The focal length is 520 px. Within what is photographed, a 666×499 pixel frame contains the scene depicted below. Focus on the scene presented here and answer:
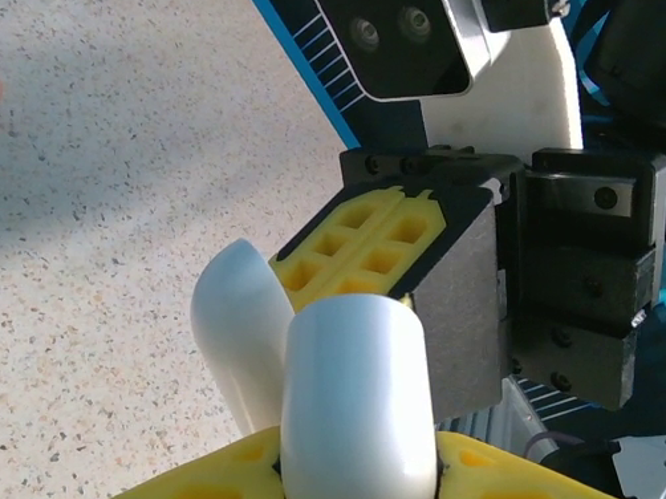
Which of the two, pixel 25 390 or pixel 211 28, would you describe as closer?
pixel 25 390

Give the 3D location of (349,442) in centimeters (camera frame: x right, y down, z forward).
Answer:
(0.2, 2.2, 5.9)

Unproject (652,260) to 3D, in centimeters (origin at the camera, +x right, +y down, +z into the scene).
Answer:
(8.2, 0.3, 12.8)

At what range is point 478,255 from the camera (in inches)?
4.74

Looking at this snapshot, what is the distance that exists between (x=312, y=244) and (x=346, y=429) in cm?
8.3

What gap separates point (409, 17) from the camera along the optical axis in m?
0.128

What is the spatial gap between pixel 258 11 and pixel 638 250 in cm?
57.9

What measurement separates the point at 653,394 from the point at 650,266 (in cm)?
68.2

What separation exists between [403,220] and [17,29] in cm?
30.7

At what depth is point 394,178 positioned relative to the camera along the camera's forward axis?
15.1 centimetres

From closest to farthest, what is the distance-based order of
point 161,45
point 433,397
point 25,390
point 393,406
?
point 393,406
point 433,397
point 25,390
point 161,45

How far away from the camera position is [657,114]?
0.171m

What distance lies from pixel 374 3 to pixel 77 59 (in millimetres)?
287

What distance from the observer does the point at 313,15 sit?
2.168 ft

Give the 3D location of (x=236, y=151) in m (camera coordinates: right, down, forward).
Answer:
(-0.081, -0.082, 0.444)

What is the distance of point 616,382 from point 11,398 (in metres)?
0.233

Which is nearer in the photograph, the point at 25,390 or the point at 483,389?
the point at 483,389

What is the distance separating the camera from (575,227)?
13.8 centimetres

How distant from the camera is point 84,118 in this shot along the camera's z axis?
0.329 metres

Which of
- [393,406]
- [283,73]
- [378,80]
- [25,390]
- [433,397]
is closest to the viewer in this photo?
[393,406]

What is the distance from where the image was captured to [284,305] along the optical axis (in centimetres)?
9.6

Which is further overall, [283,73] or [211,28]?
[283,73]

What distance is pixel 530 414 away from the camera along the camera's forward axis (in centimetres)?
72.1
